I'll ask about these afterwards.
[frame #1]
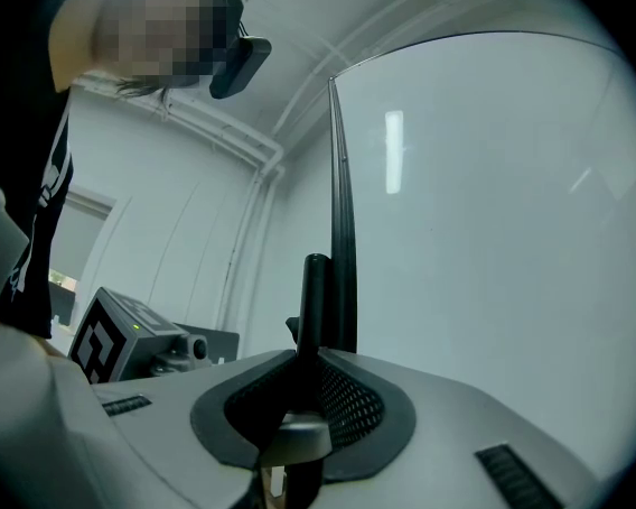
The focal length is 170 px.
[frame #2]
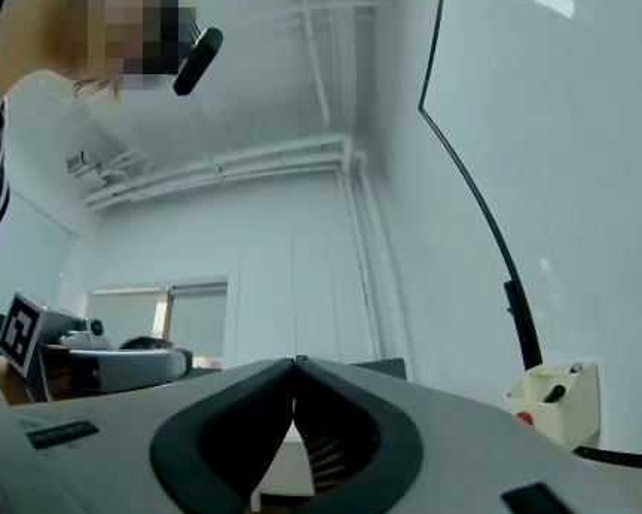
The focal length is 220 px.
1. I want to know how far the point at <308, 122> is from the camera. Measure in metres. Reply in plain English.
Seen from the camera, the point at <308, 122> lies at a depth of 2.21 m.
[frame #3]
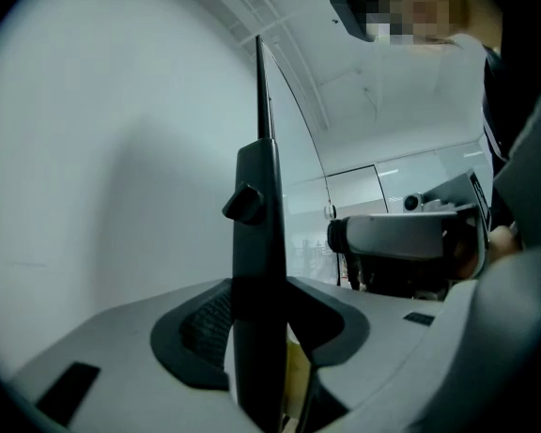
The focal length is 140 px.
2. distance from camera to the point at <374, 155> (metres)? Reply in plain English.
Measured from the camera, the point at <374, 155> is 2.05 m away.
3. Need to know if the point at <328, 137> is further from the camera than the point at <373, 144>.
yes
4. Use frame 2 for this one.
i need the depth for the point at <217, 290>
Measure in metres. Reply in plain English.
The estimated depth of the point at <217, 290> from the camera is 1.81 m.
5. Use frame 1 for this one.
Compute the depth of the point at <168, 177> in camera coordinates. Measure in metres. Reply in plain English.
The range from the camera to the point at <168, 177> is 1.10 m.
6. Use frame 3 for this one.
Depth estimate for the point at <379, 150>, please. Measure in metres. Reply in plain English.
The camera is separated from the point at <379, 150> by 2.00 m.
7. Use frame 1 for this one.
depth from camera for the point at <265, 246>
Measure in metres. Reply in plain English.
Relative to the camera, the point at <265, 246> sits at a depth of 1.57 m.
